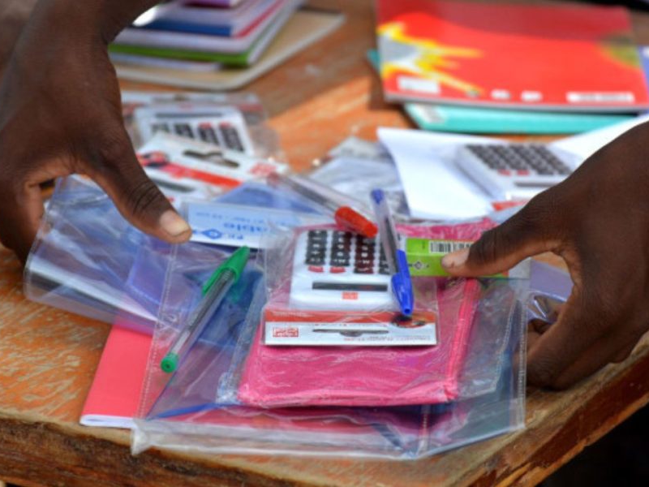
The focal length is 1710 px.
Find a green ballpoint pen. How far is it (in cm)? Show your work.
Location: (207, 307)
Opposite edges: (165, 370), (246, 247)
Span in the image = sqrt((246 - 165)^2 + (370 - 247)^2) = 147 px
True span: about 13.5 cm
Distance from the camera = focal length * true span / span in the image = 1710 * 13.5 / 147 = 157.0 cm
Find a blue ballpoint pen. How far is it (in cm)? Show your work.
Location: (393, 254)
Opposite edges: (377, 189), (408, 316)
Span in the image = sqrt((408 - 377)^2 + (316 - 189)^2) = 131 px
True span: about 12.1 cm
Distance from the camera = focal length * true span / span in the image = 1710 * 12.1 / 131 = 157.9 cm
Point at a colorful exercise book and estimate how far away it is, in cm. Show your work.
Location: (501, 118)
Opposite edges: (404, 105), (630, 118)
Span in the image = sqrt((630 - 404)^2 + (118 - 105)^2) = 226 px
True span: about 27.7 cm
Distance from the camera = focal length * true span / span in the image = 1710 * 27.7 / 226 = 209.6 cm
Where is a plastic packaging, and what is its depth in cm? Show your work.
Location: (340, 428)
Opposite edges: (142, 399), (522, 357)
Span in the image = sqrt((522 - 142)^2 + (399 - 357)^2) = 382 px
True span: about 32.4 cm
Distance from the camera = focal length * true span / span in the image = 1710 * 32.4 / 382 = 145.0 cm
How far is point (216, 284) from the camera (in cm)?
158.3
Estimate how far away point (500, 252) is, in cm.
151.6
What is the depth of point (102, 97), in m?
1.630
